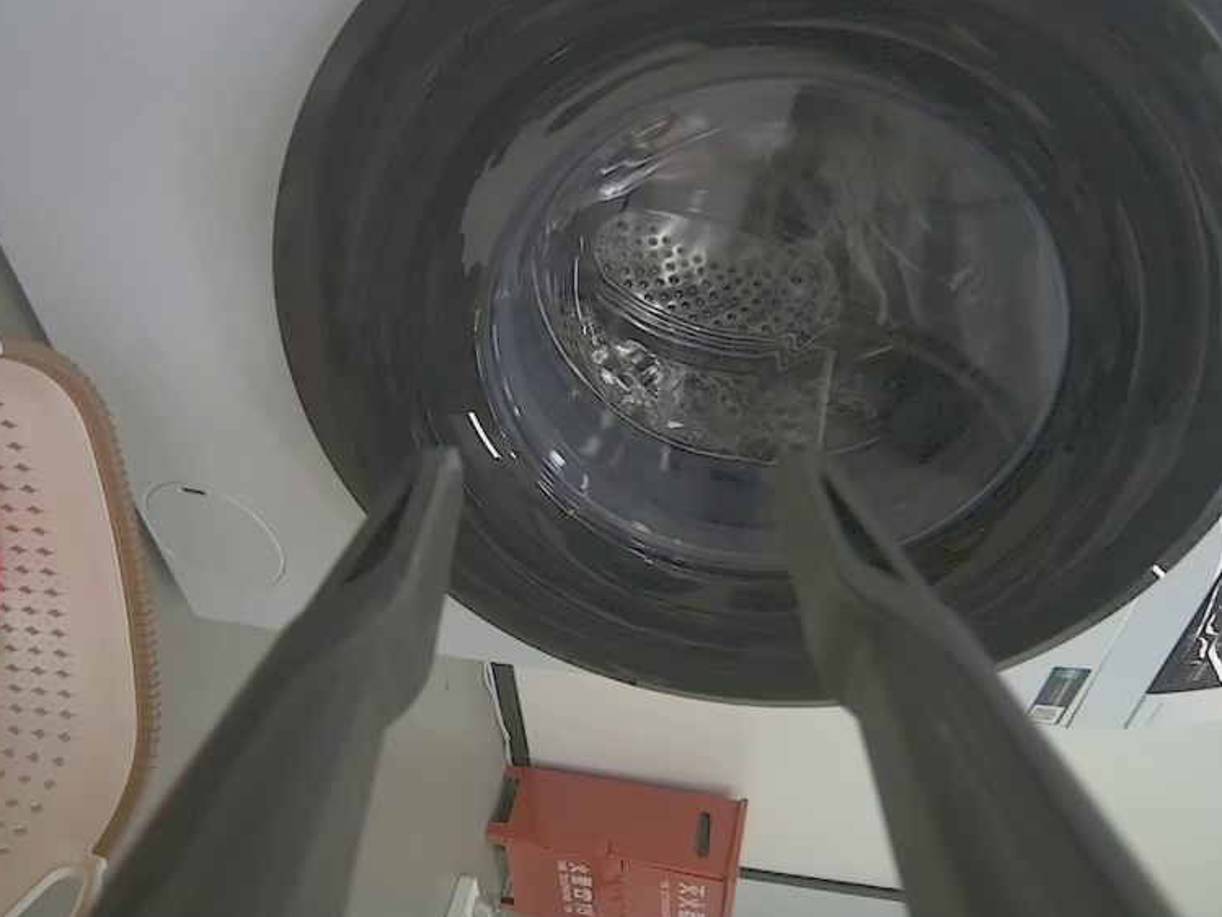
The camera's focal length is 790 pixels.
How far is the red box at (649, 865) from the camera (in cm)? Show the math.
True size ≈ 42.3 cm
Edge pixels: (489, 840), (736, 880)
Size in the image = √((736 − 489)² + (880 − 840)²) = 250 px
Depth = focal length × true size / size in the image = 790 × 42.3 / 250 = 133.7 cm
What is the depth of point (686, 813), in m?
1.391
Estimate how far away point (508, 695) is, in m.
1.343
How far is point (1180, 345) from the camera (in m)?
0.349
